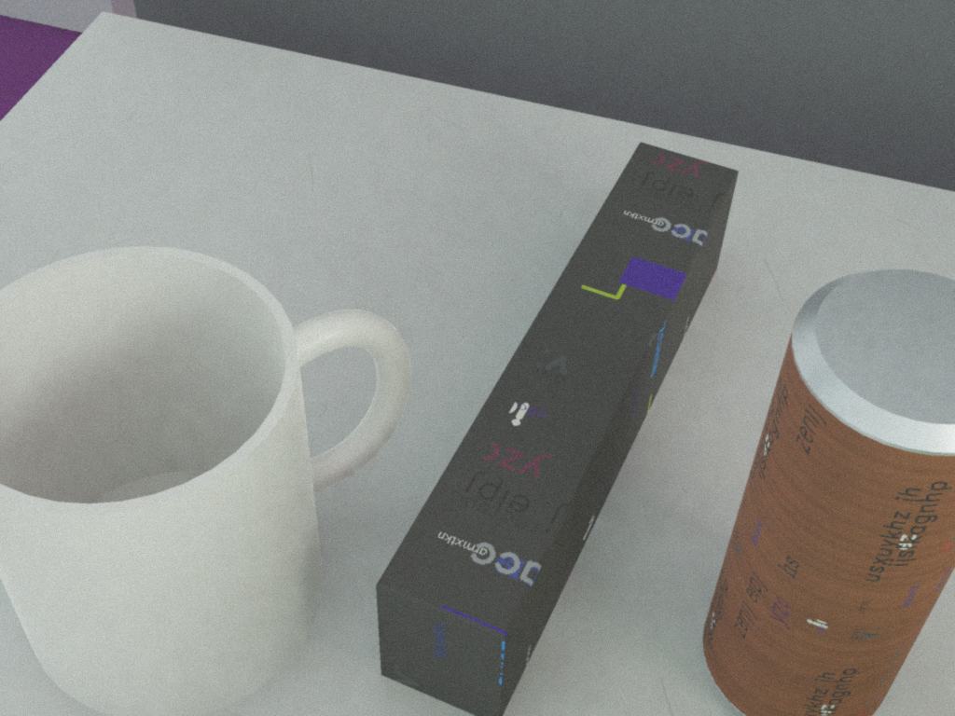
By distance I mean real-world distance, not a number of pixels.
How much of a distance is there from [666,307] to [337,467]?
112mm

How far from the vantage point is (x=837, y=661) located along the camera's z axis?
1.057 feet

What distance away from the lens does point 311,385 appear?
44.0cm

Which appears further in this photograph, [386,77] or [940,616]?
[386,77]

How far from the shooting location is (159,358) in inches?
14.57

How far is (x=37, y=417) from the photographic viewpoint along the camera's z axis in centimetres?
36.0

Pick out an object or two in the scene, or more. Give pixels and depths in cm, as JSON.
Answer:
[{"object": "mug", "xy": [152, 418], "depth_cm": 38.9}]

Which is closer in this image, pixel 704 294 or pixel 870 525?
pixel 870 525

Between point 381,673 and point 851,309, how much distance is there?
16.9 centimetres

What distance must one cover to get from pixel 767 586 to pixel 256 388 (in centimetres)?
14.9

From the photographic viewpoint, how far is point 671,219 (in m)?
0.429

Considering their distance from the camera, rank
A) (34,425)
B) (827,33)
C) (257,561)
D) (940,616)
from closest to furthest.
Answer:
(257,561) → (34,425) → (940,616) → (827,33)

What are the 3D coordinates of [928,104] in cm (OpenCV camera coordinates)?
(18.8, -10.6, 54.3)

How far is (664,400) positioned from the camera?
43.9 cm

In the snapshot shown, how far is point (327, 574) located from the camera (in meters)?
0.389

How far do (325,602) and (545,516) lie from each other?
0.257ft

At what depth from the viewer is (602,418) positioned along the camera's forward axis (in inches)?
14.59

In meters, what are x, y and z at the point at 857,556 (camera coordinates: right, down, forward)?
(0.085, 0.044, 0.290)
